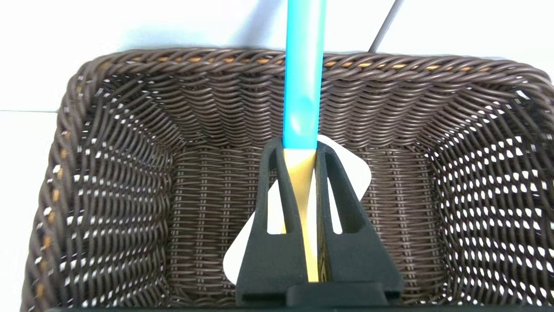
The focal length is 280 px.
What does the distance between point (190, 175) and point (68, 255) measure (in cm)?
11.3

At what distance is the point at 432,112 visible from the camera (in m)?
0.22

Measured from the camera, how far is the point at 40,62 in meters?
0.20

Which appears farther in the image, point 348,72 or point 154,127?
point 154,127

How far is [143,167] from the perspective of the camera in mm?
218

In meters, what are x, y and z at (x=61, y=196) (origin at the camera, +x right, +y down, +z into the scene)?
(-0.117, 0.021, 0.151)

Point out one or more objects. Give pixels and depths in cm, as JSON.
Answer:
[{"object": "blue handle", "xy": [302, 104], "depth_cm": 11.5}]

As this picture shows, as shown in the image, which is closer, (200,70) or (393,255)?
(200,70)

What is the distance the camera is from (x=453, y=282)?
22.6 cm

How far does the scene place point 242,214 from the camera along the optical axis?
9.65 inches

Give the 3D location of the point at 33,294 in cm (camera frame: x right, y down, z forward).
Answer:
(-12.2, 6.9, 14.0)

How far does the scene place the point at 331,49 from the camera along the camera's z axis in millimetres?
179

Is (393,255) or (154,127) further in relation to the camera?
(393,255)

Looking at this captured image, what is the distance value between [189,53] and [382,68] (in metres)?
0.12

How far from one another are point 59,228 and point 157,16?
0.13 metres

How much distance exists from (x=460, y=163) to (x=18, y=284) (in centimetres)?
38.1

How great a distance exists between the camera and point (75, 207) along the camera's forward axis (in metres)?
0.16

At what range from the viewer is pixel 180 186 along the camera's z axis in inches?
9.86
